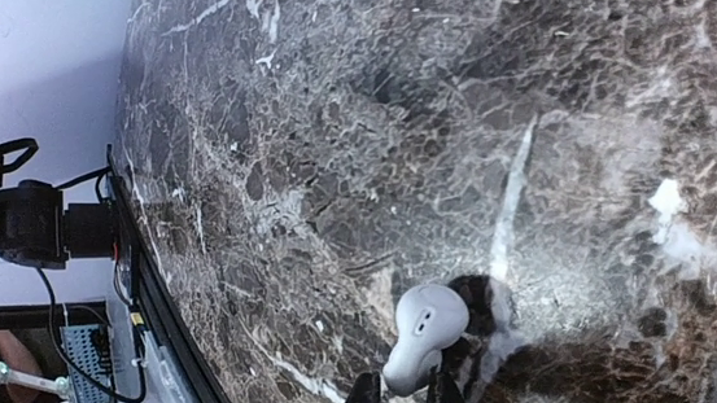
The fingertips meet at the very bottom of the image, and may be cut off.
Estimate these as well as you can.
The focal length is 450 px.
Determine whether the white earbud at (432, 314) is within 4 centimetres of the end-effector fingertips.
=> yes
